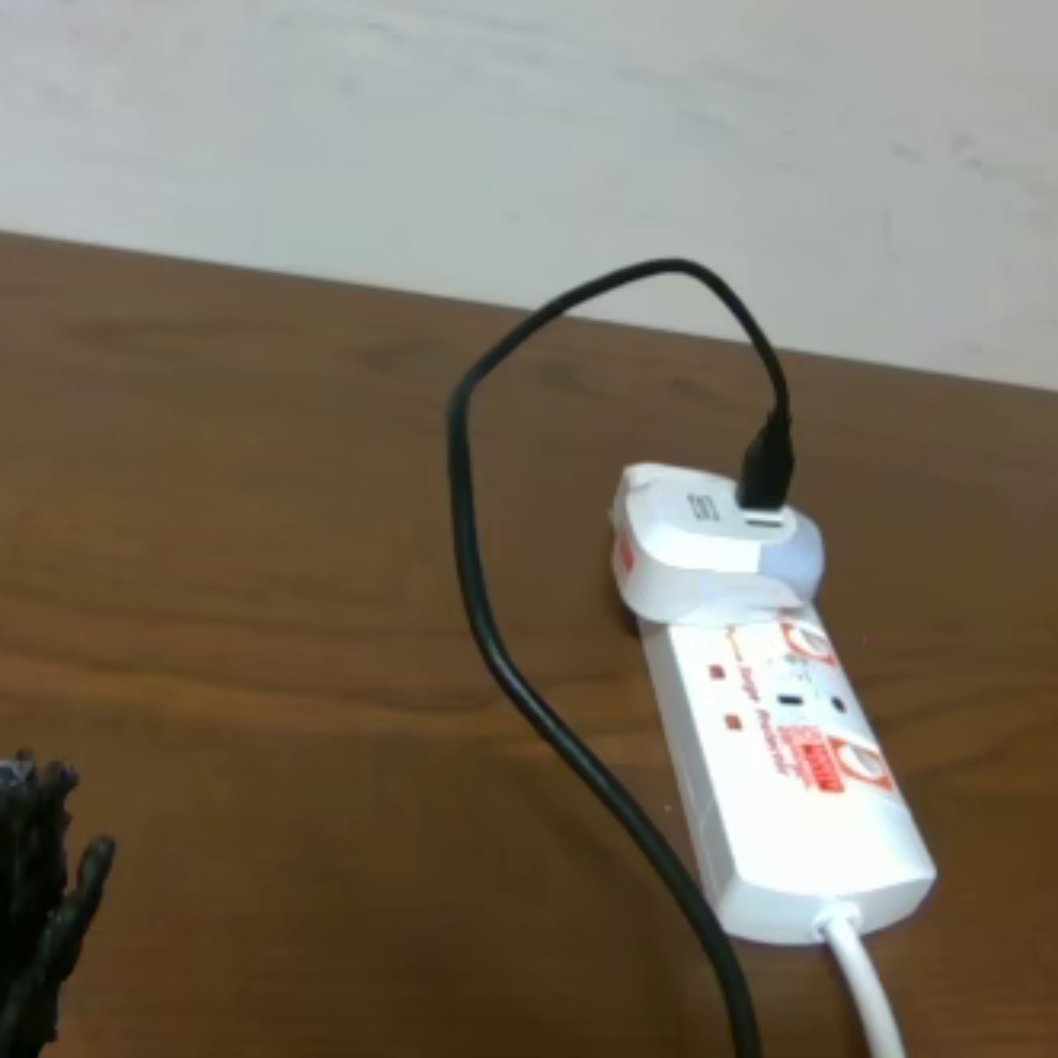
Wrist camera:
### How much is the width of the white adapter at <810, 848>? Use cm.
6.2 cm

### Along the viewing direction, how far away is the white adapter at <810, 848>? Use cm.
27.3 cm

